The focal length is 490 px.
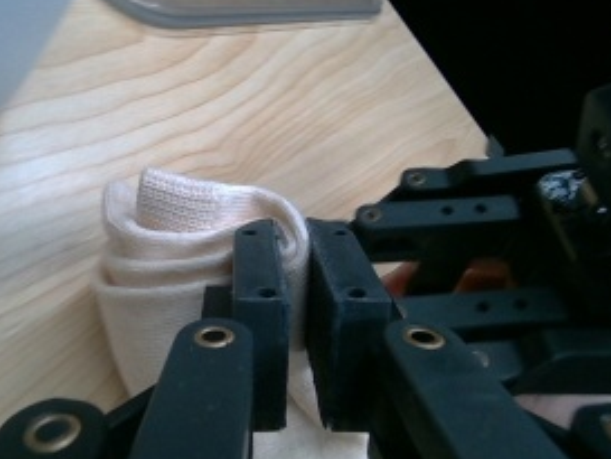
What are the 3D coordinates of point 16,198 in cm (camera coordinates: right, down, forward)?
(-7.8, -0.9, 12.3)

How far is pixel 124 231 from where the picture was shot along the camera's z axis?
0.095 metres

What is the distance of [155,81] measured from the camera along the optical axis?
18.5 centimetres

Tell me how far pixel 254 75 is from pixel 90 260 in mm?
141

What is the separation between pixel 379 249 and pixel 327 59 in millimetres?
192

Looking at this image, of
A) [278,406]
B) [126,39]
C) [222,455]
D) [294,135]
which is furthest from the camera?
[294,135]

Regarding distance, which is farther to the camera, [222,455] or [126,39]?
[126,39]

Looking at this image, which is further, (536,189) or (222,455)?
(536,189)

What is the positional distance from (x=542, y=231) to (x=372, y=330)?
95 mm

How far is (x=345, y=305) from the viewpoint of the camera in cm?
7.3

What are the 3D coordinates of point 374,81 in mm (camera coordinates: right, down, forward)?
(47, -103, 347)

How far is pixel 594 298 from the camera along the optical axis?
0.130 m

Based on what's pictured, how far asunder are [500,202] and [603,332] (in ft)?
0.147

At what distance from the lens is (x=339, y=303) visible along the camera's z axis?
0.074 metres

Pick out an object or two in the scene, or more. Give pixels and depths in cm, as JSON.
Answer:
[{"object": "sock", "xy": [153, 247], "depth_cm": 9.6}]

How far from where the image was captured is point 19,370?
0.105 m

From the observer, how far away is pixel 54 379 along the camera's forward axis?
11.0 cm

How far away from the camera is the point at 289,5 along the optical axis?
303 millimetres
